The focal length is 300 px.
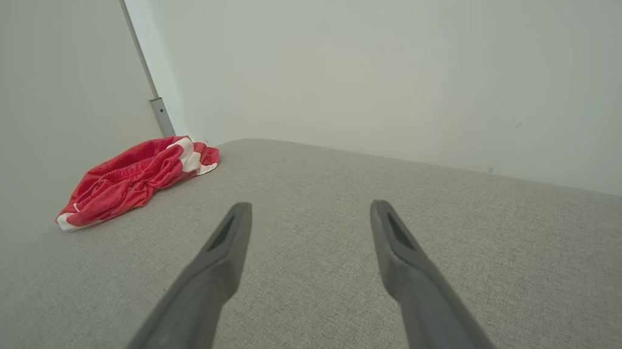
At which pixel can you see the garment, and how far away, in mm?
(134,180), 411 mm

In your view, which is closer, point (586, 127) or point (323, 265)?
point (323, 265)

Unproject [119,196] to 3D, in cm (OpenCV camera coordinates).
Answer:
(-24.3, 2.8, 38.3)

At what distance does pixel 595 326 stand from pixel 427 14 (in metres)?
0.470

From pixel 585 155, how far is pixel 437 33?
297 millimetres

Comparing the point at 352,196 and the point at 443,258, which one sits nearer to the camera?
the point at 443,258

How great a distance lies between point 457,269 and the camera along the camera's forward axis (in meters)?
0.231

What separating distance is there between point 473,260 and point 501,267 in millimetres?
20

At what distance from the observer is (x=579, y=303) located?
0.646 feet

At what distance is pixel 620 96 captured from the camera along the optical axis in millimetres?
374

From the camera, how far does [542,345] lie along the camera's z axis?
179 millimetres

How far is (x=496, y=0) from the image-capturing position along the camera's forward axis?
0.421m

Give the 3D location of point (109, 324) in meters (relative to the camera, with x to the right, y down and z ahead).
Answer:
(-0.165, 0.123, 0.244)

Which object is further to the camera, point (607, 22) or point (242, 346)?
point (607, 22)

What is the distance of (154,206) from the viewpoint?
38.1 cm

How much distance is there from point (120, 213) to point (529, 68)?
1.980ft

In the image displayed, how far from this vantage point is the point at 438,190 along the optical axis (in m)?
0.328

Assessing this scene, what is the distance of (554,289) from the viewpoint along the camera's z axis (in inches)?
8.21
